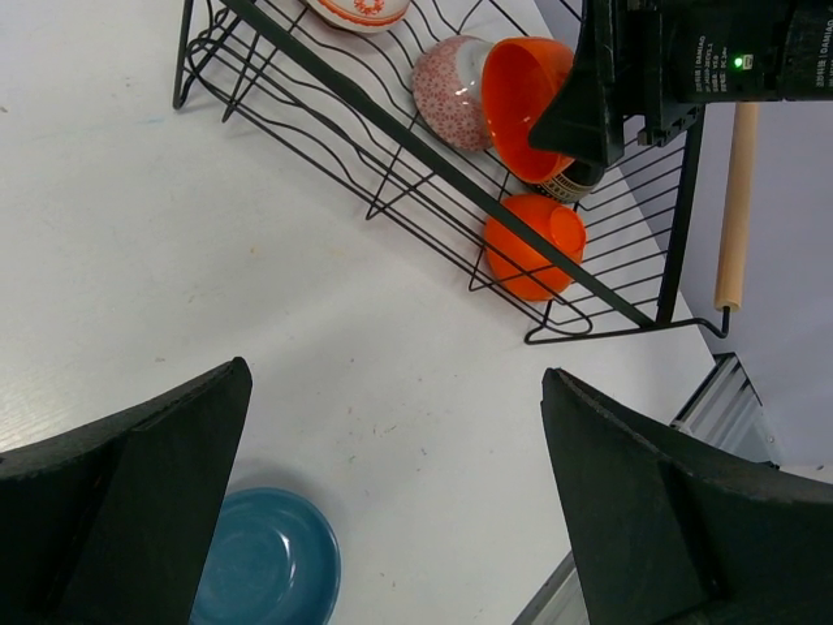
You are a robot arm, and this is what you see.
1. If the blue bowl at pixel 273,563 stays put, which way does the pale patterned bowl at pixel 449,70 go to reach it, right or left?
Left.
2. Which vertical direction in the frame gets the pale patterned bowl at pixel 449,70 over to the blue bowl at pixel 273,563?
Down.
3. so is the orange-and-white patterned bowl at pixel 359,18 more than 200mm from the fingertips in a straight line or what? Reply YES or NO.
YES.
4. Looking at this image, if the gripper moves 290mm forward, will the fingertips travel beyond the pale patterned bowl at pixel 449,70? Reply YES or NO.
NO.
